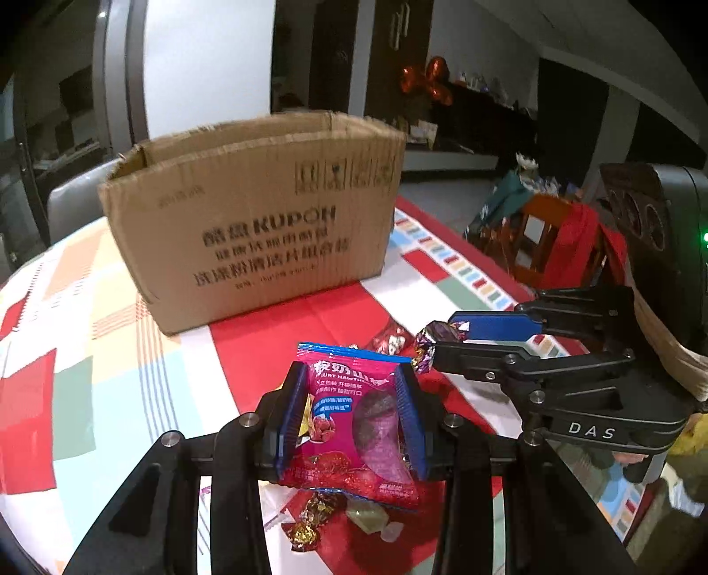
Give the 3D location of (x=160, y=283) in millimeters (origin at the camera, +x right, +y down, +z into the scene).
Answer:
(-146, -13, 172)

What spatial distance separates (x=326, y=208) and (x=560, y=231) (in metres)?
0.535

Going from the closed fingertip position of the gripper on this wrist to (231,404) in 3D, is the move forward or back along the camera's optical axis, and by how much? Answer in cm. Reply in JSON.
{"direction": "forward", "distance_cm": 5.0}

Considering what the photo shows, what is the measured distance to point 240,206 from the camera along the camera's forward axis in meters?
0.166

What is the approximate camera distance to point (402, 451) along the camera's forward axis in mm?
90

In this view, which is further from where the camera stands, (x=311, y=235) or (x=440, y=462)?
(x=311, y=235)

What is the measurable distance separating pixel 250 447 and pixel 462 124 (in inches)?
131.87

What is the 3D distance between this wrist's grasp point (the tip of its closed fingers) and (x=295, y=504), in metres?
0.099

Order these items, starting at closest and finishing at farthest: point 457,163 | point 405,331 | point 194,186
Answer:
point 194,186 < point 405,331 < point 457,163

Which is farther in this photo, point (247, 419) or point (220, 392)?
point (220, 392)

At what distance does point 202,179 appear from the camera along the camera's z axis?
0.139 metres

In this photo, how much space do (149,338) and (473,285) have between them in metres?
0.357

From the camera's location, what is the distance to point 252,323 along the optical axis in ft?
0.776

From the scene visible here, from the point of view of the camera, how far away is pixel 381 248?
0.863 ft

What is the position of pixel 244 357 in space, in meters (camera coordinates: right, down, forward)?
(-0.088, 0.047, 0.211)

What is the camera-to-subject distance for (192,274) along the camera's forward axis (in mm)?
183

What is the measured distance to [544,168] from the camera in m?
3.010

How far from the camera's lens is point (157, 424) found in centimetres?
15.6

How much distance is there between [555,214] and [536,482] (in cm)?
60.4

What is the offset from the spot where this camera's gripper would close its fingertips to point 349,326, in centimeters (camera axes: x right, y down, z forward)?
(-0.1, -1.1, 11.4)

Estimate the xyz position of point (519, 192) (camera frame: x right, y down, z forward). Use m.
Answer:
(0.340, -0.219, 0.441)

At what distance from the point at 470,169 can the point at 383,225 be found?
124.29 inches

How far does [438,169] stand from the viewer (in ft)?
7.976

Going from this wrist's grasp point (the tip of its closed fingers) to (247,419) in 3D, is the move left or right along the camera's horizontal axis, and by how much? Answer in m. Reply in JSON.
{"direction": "left", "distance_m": 0.033}

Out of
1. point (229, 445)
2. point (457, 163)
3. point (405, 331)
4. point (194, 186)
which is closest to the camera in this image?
point (229, 445)

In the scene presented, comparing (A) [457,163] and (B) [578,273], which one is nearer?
(B) [578,273]

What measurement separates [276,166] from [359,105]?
255.7cm
